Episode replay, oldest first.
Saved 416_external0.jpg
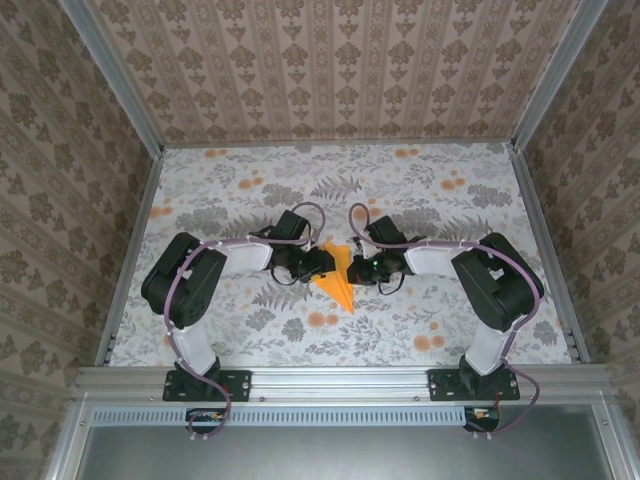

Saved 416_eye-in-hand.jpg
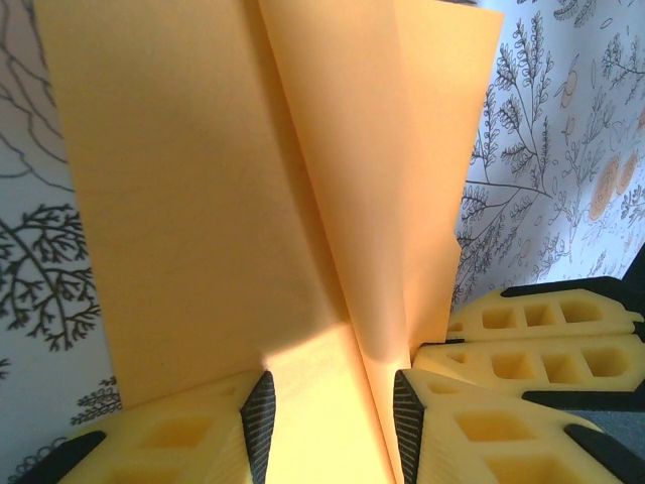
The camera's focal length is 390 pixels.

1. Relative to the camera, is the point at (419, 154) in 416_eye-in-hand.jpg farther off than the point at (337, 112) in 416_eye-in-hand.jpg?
Yes.
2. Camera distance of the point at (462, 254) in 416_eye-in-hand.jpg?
138 mm.
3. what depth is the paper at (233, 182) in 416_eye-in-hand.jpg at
71 mm.
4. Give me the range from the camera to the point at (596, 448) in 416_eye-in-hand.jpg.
58 mm.
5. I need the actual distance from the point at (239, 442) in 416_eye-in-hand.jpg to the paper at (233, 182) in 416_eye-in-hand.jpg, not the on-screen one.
48 mm.
